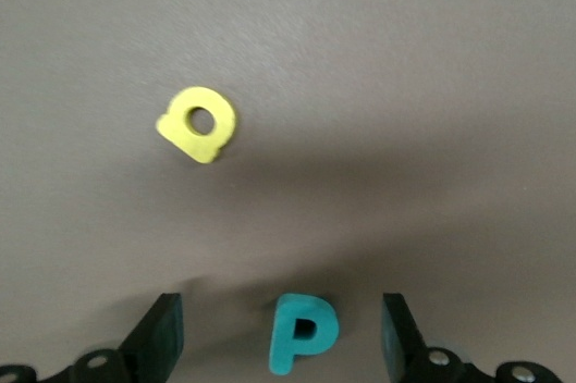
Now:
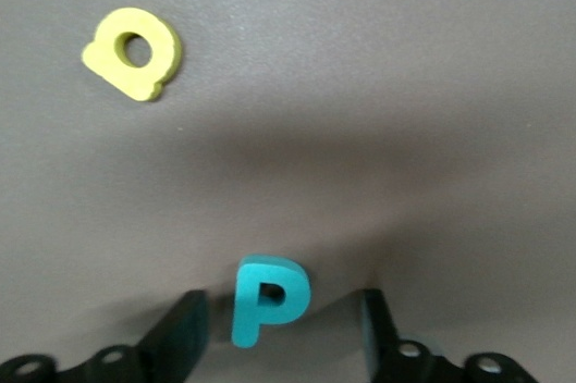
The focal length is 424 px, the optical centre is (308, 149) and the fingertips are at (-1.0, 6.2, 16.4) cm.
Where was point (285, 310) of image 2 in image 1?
[317, 341]
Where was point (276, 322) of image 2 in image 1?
[309, 353]
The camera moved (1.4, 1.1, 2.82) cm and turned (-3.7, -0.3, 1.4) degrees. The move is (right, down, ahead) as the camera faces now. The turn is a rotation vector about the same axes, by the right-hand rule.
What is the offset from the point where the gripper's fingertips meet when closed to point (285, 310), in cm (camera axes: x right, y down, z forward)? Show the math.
In image 1: (317, 341)
Lens distortion: small
Without the rotation = (317, 341) rotated by (3.7, 0.3, -1.4) degrees = (323, 309)
Shift in x = 323 − 285 = 38 px
Pixels from centre = 323 − 308 = 15 px
Depth = (focal length × move right − pixels from centre × move ahead) ÷ shift = (424 × 1.4 − 15 × 2.82) ÷ 38 = (593.6 − 42.3) ÷ 38 = 551.3 ÷ 38 = 14.5 cm
Right of the camera = (x − centre x) × depth ÷ focal length = (285 − 308) × 14.5 ÷ 424 = -0.8 cm
Down from the camera = (y − centre y) × depth ÷ focal length = (310 − 149) × 14.5 ÷ 424 = 5.5 cm
Offset = (right, down, depth) − fingertips = (-0.8, 5.5, 14.5) − (-1.0, 6.2, 16.4) = (0.2, -0.7, -1.9) cm
Between the fingers? yes
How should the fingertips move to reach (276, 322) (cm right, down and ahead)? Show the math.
In image 1: (309, 353)
Lens distortion: small
Without the rotation = (309, 353) rotated by (3.7, 0.3, -1.4) degrees = (316, 320)
Shift in x = 316 − 276 = 40 px
Pixels from centre = 316 − 308 = 8 px
Depth = (focal length × move right − pixels from centre × move ahead) ÷ shift = (424 × 1.4 − 8 × 2.82) ÷ 40 = (593.6 − 22.56) ÷ 40 = 571.04 ÷ 40 = 14.3 cm
Right of the camera = (x − centre x) × depth ÷ focal length = (276 − 308) × 14.3 ÷ 424 = -1.1 cm
Down from the camera = (y − centre y) × depth ÷ focal length = (322 − 149) × 14.3 ÷ 424 = 5.8 cm
Offset = (right, down, depth) − fingertips = (-1.1, 5.8, 14.3) − (-1.0, 6.2, 16.4) = (-0.1, -0.4, -2.1) cm
Between the fingers? yes
